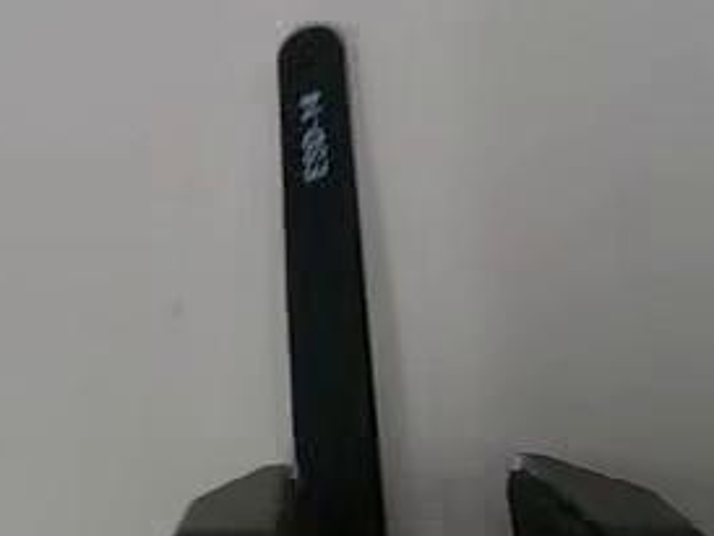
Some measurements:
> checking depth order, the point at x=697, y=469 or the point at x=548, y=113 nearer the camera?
The point at x=697, y=469, it seems.
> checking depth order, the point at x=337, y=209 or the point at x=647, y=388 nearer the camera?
The point at x=647, y=388, it seems.
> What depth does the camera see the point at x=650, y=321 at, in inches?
The point at x=650, y=321 sits about 4.1 inches away.
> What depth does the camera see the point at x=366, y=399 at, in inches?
Looks like 4.4 inches.
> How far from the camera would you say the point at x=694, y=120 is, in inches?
It's about 4.3 inches away.
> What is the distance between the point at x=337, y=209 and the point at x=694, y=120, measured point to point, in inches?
Roughly 1.6 inches.
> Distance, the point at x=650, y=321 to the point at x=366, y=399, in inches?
Best guess: 1.2 inches.
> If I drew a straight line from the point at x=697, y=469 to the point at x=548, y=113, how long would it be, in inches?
roughly 1.7 inches
